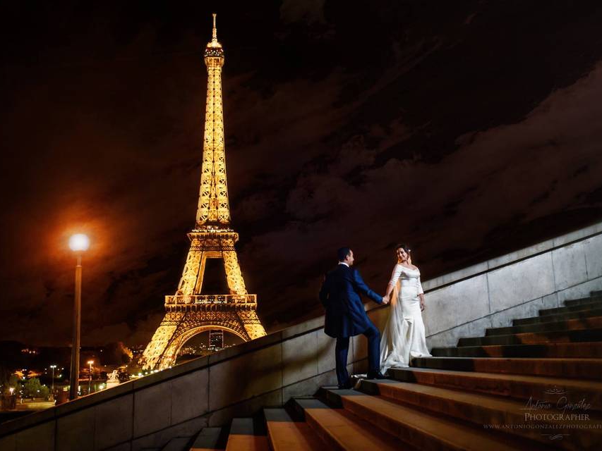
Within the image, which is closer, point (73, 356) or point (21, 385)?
point (73, 356)

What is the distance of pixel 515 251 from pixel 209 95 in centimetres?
4501

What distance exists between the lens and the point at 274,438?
6005mm

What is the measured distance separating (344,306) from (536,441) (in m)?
4.31

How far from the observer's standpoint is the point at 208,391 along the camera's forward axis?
8.84m

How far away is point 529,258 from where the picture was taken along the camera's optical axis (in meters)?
10.1

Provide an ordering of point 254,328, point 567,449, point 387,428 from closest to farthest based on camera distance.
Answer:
point 567,449 → point 387,428 → point 254,328

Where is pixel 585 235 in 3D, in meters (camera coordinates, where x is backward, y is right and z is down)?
(-10.28, 5.08, 0.19)

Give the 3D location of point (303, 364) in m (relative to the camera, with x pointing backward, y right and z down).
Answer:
(-9.25, 0.04, 2.25)

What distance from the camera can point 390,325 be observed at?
896cm

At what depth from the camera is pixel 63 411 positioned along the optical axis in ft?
26.7

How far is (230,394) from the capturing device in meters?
8.91

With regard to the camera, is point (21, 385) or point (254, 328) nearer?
point (254, 328)

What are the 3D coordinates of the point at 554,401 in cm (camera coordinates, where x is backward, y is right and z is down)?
(-430, 189, 132)

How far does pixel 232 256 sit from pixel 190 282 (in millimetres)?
4164

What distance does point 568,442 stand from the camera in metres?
3.57

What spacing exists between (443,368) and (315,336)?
2.69 meters

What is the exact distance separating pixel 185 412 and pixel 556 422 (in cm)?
617

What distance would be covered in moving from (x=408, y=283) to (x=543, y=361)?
361cm

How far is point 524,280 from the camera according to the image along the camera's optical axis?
9.91 metres

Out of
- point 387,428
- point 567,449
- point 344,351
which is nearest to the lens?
point 567,449

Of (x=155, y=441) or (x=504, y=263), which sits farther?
(x=504, y=263)

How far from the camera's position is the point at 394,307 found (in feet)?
29.5
